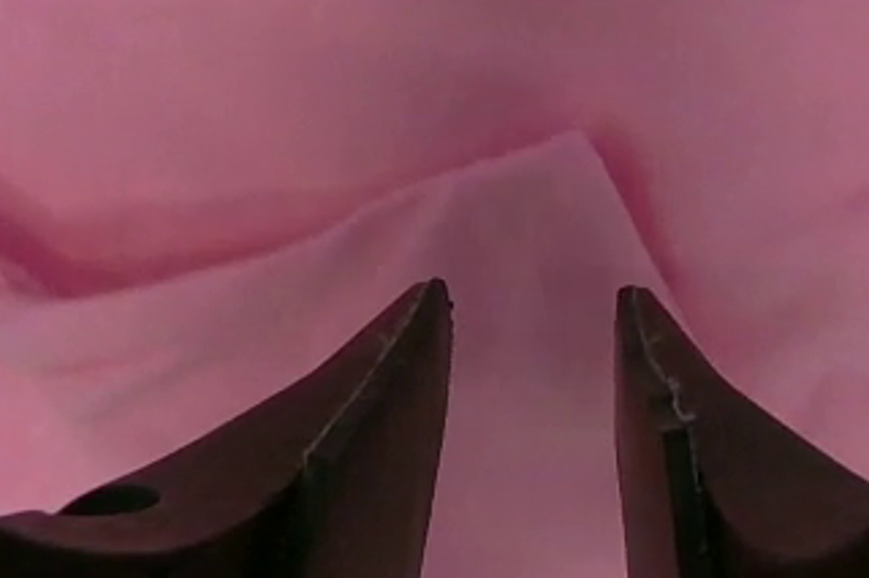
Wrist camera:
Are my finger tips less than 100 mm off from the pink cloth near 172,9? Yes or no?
Yes.

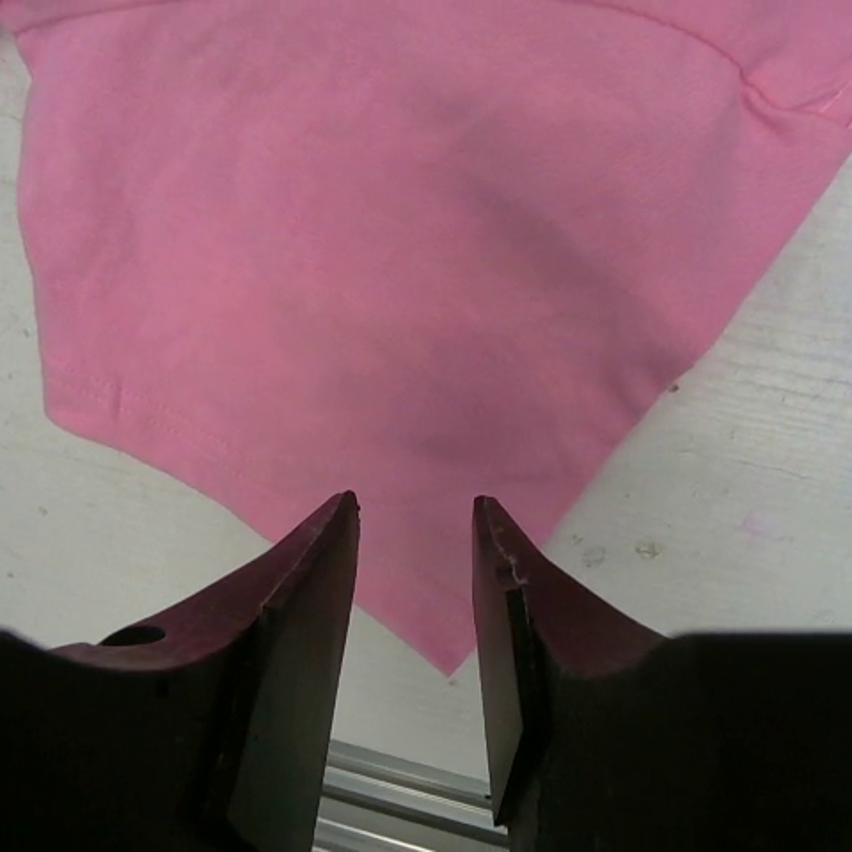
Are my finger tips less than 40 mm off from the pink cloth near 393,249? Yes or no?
No.

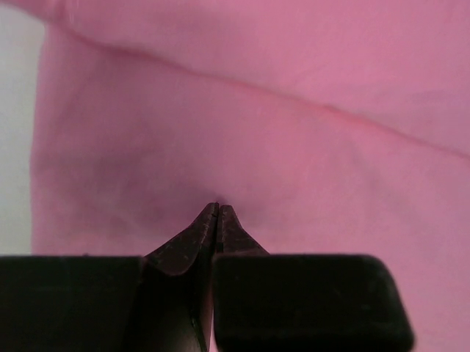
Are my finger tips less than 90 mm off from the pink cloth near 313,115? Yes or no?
Yes.

